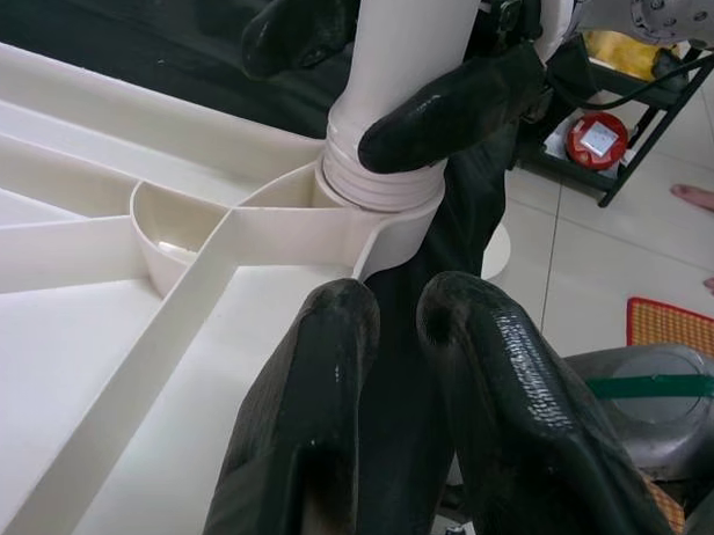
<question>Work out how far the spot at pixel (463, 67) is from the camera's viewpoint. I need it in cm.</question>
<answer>Approximately 16.6 cm.</answer>
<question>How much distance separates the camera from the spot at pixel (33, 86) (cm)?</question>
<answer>Approximately 25.2 cm.</answer>
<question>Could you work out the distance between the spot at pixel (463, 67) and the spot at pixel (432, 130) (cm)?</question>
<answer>Approximately 2.7 cm.</answer>
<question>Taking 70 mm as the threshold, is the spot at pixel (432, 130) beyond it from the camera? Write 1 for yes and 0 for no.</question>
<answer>1</answer>
